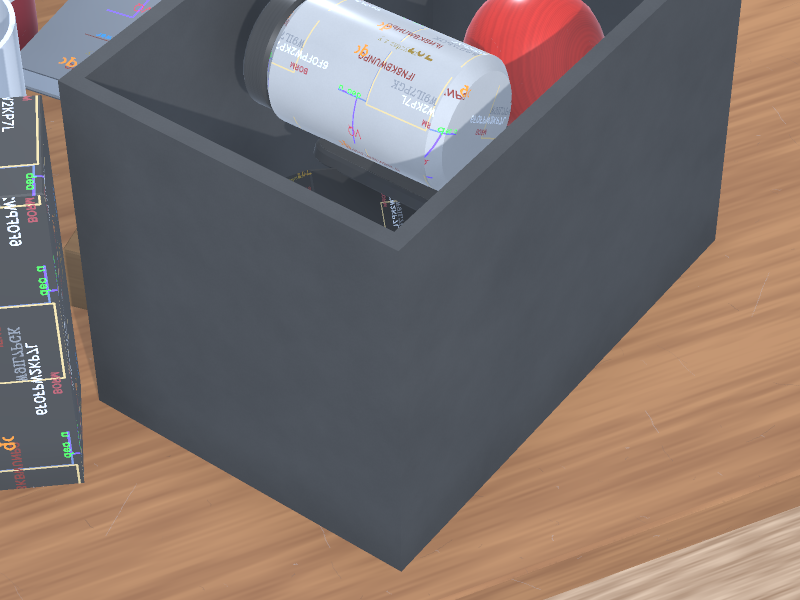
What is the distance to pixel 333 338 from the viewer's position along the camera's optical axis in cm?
118.7

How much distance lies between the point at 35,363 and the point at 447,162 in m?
0.23

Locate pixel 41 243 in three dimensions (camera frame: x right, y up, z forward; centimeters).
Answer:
(-16.8, 2.7, 119.4)

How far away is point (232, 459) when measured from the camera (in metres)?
1.31

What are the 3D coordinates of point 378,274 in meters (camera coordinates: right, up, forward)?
(-0.010, 0.011, 1.136)

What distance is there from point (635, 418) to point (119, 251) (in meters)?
0.29

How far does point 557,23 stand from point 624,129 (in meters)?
0.07

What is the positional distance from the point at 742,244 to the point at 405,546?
0.30m

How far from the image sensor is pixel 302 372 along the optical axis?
1.22 meters

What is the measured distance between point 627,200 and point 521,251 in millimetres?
106

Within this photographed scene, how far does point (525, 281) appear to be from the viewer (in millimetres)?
1245

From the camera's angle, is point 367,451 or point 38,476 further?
point 38,476

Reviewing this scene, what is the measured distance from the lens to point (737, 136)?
1.51m

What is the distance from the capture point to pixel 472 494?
51.36 inches

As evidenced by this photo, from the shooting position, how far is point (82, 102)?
3.937 feet

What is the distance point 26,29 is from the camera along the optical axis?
1561 mm

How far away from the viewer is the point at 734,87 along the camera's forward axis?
153.8 cm

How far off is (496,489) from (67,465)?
0.723 feet

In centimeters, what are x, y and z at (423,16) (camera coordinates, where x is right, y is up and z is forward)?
(1.3, 16.2, 145.5)

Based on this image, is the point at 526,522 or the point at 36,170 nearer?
the point at 36,170
